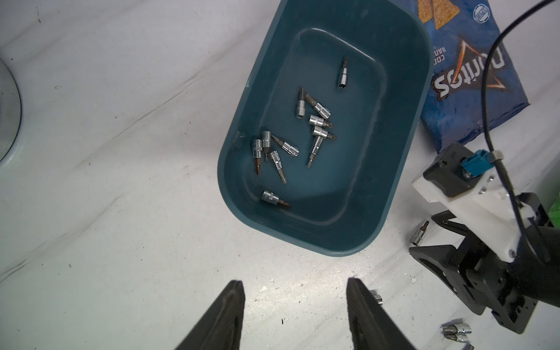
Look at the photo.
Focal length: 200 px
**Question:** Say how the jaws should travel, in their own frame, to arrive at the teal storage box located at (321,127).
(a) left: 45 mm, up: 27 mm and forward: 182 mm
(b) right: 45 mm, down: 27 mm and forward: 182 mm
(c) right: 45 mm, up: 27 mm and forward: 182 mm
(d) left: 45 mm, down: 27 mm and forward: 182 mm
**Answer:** (c) right: 45 mm, up: 27 mm and forward: 182 mm

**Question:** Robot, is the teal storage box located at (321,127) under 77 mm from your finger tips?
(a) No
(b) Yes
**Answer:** (a) No

